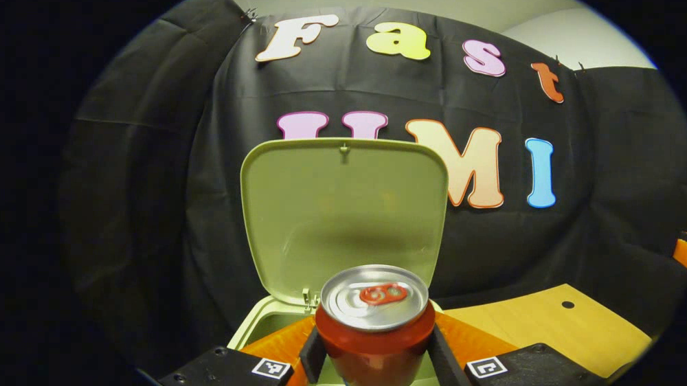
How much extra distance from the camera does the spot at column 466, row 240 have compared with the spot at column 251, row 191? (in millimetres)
392 mm
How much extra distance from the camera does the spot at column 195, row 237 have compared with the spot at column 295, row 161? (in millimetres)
408 mm
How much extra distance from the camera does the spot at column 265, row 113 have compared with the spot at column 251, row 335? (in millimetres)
437 mm
